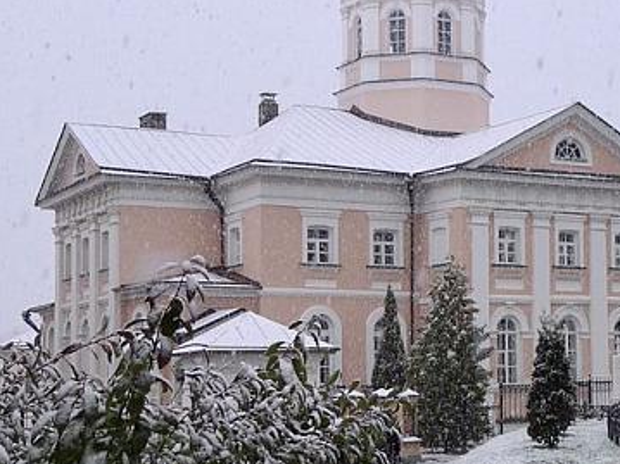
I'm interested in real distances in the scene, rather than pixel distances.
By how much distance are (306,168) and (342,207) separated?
1985 mm

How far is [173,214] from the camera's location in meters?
46.8

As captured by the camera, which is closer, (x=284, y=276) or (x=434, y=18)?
(x=284, y=276)

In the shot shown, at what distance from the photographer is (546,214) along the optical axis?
45.7 meters

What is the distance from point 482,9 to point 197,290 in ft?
168

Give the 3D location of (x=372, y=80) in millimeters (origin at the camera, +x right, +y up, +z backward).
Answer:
(2240, 5436, -51955)

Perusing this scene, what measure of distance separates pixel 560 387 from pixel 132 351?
20.3 metres

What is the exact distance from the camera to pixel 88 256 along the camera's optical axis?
160 feet

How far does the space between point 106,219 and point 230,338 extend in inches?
767

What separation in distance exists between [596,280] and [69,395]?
44348 mm

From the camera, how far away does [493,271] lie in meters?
44.7

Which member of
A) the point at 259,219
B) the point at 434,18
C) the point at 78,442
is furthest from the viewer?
the point at 434,18

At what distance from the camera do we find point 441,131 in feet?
168

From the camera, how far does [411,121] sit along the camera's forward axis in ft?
169

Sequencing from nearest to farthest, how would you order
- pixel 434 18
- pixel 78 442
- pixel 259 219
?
pixel 78 442 → pixel 259 219 → pixel 434 18

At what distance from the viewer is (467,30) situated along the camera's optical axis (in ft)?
173

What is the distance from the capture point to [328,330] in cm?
4411

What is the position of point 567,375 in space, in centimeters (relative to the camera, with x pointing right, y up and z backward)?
(421, -235, -2337)

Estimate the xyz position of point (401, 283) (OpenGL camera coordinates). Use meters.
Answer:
(2.90, -1.64, -45.77)

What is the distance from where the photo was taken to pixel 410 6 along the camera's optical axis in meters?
52.0

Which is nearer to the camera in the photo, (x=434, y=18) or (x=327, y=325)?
(x=327, y=325)

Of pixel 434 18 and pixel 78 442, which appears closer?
pixel 78 442

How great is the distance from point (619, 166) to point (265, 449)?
149 ft
